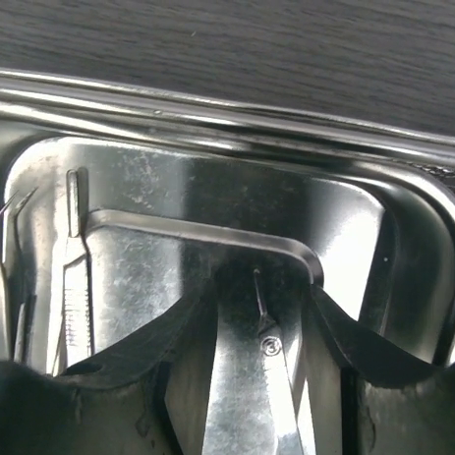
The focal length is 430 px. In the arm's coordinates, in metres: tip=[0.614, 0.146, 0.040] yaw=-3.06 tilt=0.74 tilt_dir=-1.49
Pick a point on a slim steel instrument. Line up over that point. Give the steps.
Slim steel instrument: at (272, 347)
Where the gripper would land: (257, 287)
Gap right in the image ≈ 0.006 m
Gap up in the image ≈ -0.024 m
Image right, in the arm's axes = (cos(yaw), sin(yaw)) = (cos(-3.06), sin(-3.06)) = (-0.997, -0.082)
Image up, in the arm's axes = (-sin(yaw), cos(yaw)) = (0.082, -0.997)
Move = gap right × image right + gap up × image up = 0.006 × (-0.997, -0.082) + (-0.024) × (0.082, -0.997) = (-0.008, 0.023) m
New position = tip + move = (0.614, 0.146) + (-0.008, 0.023) = (0.606, 0.169) m
Distance to move = √((-0.008)² + 0.023²) = 0.024 m
Lined up to begin with (within 0.02 m)? 0.024 ≥ 0.02, so no
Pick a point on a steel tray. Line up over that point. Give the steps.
Steel tray: at (444, 211)
Where the gripper would land: (257, 287)
Gap right in the image ≈ 0.050 m
Gap up in the image ≈ 0.031 m
Image right, in the arm's axes = (cos(yaw), sin(yaw)) = (cos(-3.06), sin(-3.06)) = (-0.997, -0.082)
Image up, in the arm's axes = (-sin(yaw), cos(yaw)) = (0.082, -0.997)
Move = gap right × image right + gap up × image up = 0.050 × (-0.997, -0.082) + 0.031 × (0.082, -0.997) = (-0.047, -0.035) m
New position = tip + move = (0.614, 0.146) + (-0.047, -0.035) = (0.567, 0.111) m
Distance to move = √((-0.047)² + (-0.035)²) = 0.059 m
Lined up to begin with (within 0.02 m)? 0.059 ≥ 0.02, so no
